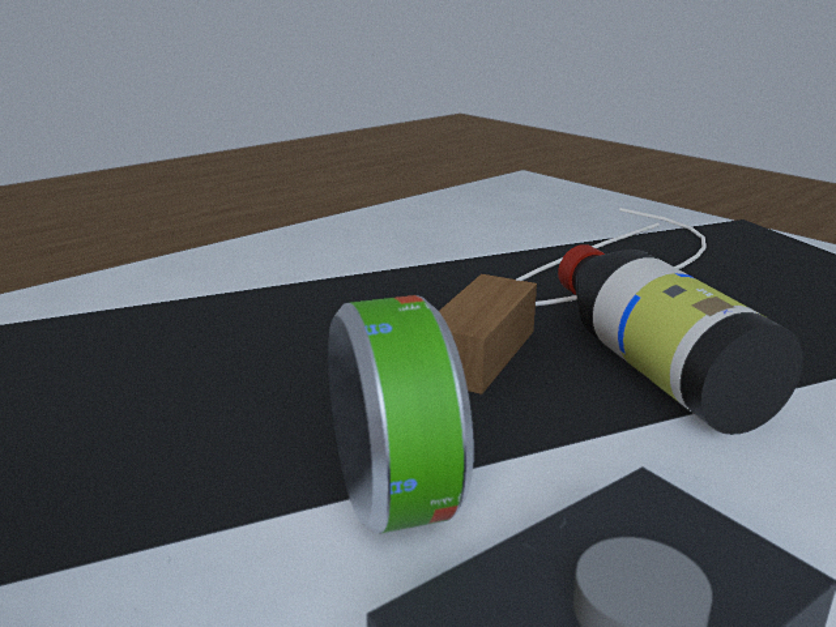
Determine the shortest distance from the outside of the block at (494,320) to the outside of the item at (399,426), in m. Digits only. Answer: 0.057
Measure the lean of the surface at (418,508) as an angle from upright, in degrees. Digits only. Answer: 21
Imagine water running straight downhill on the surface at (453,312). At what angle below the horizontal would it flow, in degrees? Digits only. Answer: 0
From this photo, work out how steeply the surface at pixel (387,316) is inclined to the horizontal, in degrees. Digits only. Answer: 7
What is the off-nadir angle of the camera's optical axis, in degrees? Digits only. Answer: 66
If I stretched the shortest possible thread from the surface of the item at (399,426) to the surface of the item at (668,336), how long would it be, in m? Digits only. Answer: 0.120
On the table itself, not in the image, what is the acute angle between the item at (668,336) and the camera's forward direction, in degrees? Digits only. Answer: 20
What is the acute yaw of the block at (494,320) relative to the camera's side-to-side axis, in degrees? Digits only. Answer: 64
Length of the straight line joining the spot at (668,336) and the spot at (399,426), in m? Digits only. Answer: 0.167
